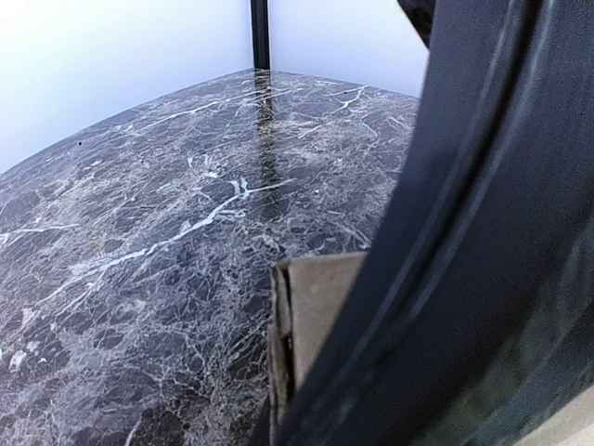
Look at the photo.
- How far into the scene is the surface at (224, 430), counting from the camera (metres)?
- ~0.119 metres
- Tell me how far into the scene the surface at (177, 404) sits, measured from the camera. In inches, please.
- ~5.0 inches
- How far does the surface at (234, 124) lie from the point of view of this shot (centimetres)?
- ~38.5 centimetres
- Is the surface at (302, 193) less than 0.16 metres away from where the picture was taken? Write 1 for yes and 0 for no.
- 0
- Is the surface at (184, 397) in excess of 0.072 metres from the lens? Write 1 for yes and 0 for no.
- 1
